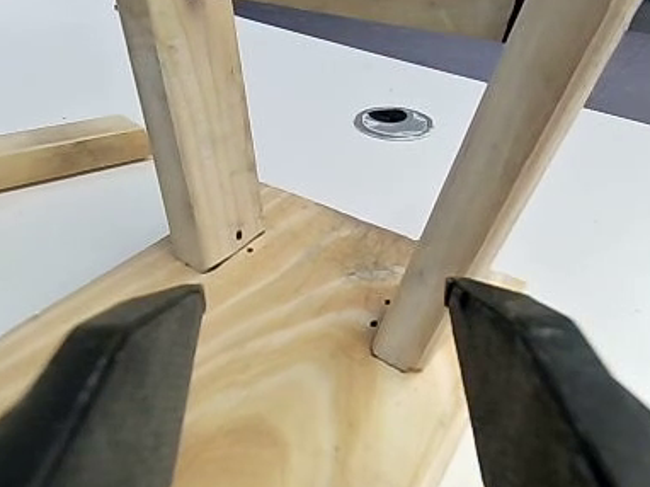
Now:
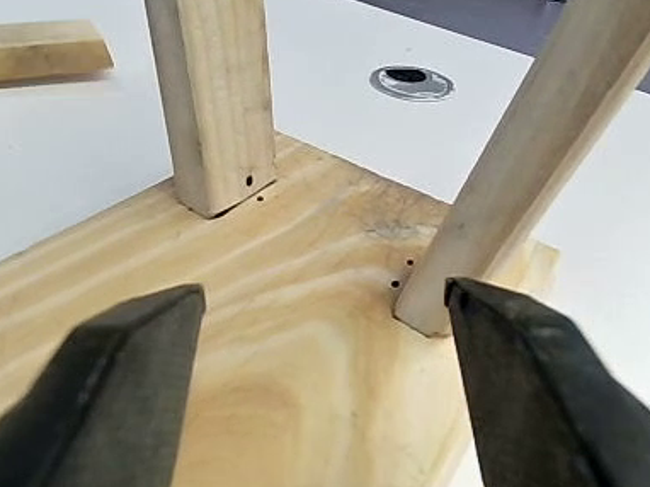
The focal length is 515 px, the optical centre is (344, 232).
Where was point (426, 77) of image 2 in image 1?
[407, 116]
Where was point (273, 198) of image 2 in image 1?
[261, 248]
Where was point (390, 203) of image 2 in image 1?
[369, 246]
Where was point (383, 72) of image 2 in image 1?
[366, 114]
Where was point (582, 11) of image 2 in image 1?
[498, 95]
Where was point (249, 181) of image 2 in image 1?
[239, 235]
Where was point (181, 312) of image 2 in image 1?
on the gripper
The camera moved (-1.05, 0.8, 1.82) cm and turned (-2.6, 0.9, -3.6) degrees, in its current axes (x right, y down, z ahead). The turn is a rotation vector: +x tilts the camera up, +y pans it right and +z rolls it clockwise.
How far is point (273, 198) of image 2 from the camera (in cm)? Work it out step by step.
Same point in image 1: (261, 248)
Lens distortion: small
With the camera's turn undone = (261, 248) rotated by (2.6, -0.9, 3.6) degrees = (253, 219)
Shift in y = 219 − 198 = 21 px
Pixels from centre = 219 − 232 = -13 px
Depth = (focal length × move down − pixels from centre × move ahead) / shift = (515 × 0.8 − (-13) × 1.82) / 21 = (412 − (-23.66)) / 21 = 435.66 / 21 = 20.7 cm
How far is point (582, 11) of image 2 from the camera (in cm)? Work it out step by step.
Same point in image 1: (498, 95)
Lens distortion: small
With the camera's turn undone = (498, 95) rotated by (2.6, -0.9, 3.6) degrees = (500, 80)
Shift in x = 500 − 582 = -82 px
Pixels from centre = 500 − 344 = 156 px
Depth = (focal length × move right − pixels from centre × move ahead) / shift = (515 × (-1.05) − 156 × 1.82) / (-82) = (-540.75 − 283.92) / (-82) = -824.67 / (-82) = 10.1 cm
